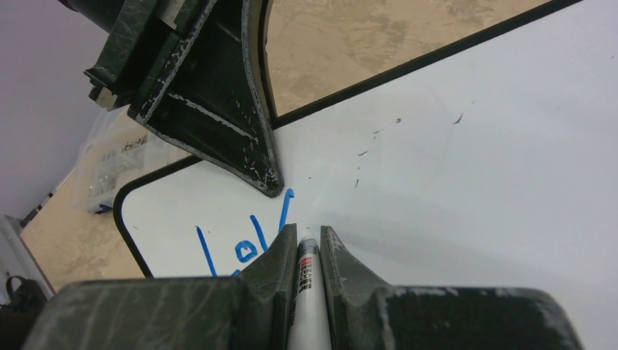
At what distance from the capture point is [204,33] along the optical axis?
0.462 ft

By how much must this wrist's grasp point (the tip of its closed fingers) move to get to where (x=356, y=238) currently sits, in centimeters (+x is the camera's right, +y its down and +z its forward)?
(2.5, 0.8, 3.3)

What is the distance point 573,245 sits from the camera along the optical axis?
0.517ft

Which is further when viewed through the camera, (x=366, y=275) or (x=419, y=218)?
(x=419, y=218)

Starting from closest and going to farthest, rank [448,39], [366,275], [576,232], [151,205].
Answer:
[366,275], [576,232], [151,205], [448,39]

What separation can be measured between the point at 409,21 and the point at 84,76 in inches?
23.94

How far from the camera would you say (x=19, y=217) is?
2.026ft

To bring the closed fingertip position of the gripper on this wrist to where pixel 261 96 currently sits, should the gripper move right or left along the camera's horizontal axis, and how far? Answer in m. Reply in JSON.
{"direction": "left", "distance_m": 0.025}

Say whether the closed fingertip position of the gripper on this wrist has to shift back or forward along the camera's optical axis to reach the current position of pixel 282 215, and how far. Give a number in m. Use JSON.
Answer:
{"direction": "forward", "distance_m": 0.044}

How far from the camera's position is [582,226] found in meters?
0.16

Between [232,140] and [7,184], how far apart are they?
67.5cm

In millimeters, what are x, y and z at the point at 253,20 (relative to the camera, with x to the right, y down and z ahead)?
(-28, -72, 143)

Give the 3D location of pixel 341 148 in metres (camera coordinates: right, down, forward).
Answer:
(0.015, -0.017, 0.176)

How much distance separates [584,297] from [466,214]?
0.07m

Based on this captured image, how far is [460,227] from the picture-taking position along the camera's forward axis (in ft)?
0.56

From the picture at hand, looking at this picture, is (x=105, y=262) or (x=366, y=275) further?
(x=105, y=262)

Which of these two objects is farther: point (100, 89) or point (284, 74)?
point (284, 74)

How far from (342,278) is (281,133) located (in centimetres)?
11.1

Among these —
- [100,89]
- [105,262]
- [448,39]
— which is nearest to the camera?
[100,89]

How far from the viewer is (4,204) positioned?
1.947 feet

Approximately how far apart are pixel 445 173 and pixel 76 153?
74.5cm

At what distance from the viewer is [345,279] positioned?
0.08 meters

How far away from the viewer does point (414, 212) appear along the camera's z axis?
0.570ft

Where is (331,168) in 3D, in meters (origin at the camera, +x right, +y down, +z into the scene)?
(0.009, -0.006, 0.180)

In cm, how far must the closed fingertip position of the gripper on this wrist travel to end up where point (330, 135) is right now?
5.9

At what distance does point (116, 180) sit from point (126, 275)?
0.536 feet

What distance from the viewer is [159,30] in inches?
5.22
